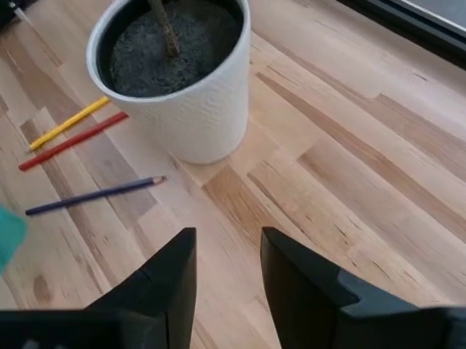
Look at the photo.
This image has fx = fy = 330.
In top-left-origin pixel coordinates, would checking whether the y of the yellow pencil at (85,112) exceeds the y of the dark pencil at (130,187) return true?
no
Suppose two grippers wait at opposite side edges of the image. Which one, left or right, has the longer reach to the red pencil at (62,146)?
right
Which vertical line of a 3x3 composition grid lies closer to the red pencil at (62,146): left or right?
left
